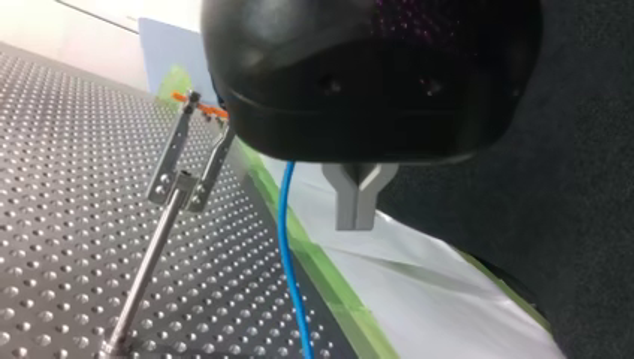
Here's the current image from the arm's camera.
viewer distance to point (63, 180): 0.42 metres
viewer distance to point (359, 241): 0.65 metres
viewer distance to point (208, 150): 0.69 metres
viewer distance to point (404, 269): 0.64 metres
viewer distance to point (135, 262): 0.36 metres
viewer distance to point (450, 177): 0.86 metres
